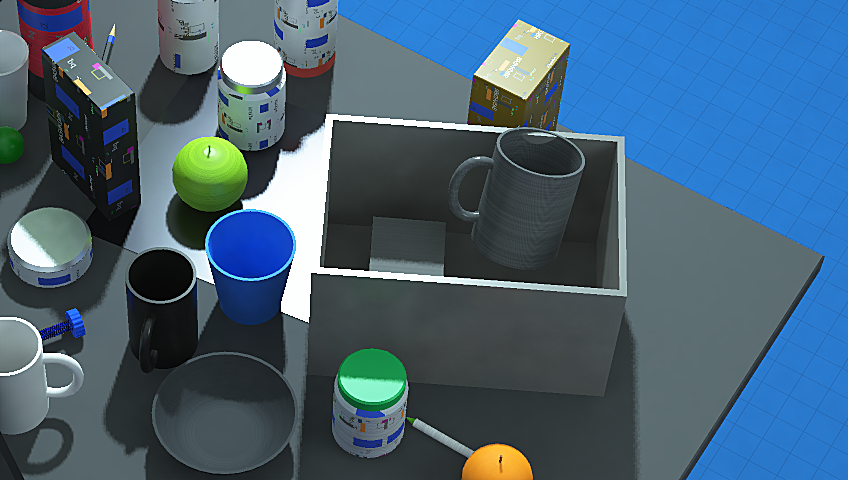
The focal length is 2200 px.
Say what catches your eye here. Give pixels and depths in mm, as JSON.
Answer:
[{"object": "mug", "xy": [157, 318], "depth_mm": 2140}, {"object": "pen", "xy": [440, 437], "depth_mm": 2171}]

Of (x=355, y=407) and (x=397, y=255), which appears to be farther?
(x=397, y=255)

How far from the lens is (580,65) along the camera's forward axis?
368.1 centimetres

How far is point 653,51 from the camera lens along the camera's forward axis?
371.2cm

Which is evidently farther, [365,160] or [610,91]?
[610,91]

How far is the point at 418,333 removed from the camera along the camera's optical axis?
2.150 m

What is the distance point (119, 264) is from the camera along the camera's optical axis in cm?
228.5

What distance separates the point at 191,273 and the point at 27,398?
0.199m

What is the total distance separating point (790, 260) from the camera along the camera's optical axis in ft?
7.699

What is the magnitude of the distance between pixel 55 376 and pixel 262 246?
24.7 cm

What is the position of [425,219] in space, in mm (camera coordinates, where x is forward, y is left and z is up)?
(2319, -2, 22)

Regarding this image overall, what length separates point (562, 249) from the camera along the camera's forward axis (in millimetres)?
2330

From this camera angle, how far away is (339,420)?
2128 mm

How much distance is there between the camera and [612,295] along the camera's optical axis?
2.088 m

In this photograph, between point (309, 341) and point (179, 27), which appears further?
point (179, 27)

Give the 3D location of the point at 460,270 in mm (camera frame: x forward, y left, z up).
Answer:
(2304, -38, -32)

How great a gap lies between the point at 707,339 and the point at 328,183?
42.4 centimetres

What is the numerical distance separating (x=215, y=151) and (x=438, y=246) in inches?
10.02
